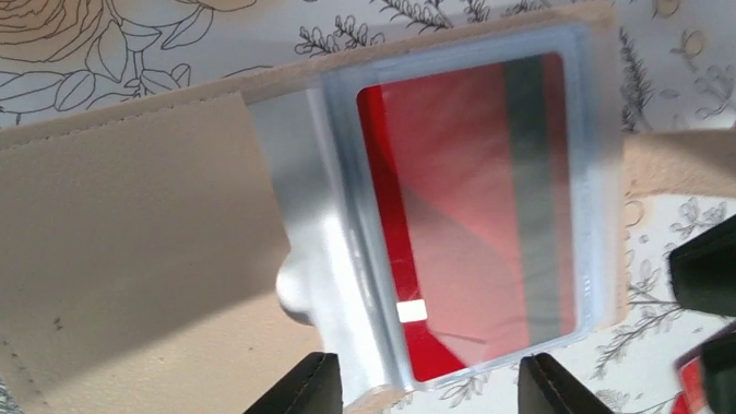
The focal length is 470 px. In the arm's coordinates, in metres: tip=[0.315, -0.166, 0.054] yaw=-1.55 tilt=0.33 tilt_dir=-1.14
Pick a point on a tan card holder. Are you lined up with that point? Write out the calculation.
Tan card holder: pixel (123, 249)
Where the gripper would land: (392, 296)
Offset right in the image ≈ -0.064 m
Offset up in the image ≈ 0.020 m
Image right, in the arm's axes = (cos(yaw), sin(yaw)) = (cos(-1.55), sin(-1.55)) = (0.021, -1.000)
Image up, in the arm's axes = (-sin(yaw), cos(yaw)) = (1.000, 0.021)
Move = offset right * image right + offset up * image up = -0.064 * (0.021, -1.000) + 0.020 * (1.000, 0.021) = (0.019, 0.064) m
Goal = tip + move = (0.315, -0.166) + (0.019, 0.064) = (0.334, -0.102) m
Length of the move = sqrt(0.019^2 + 0.064^2) = 0.067 m
Lined up (within 0.02 m)? 0.067 >= 0.02, so no
